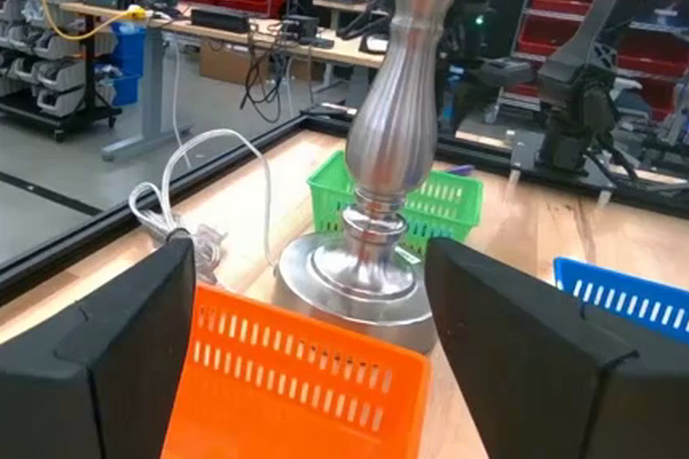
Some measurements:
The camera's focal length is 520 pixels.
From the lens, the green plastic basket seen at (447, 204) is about 53.1 centimeters away.
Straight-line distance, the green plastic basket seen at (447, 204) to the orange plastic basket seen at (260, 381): 30.8 centimeters.
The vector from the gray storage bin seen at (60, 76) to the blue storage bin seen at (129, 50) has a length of 57.7 centimeters.
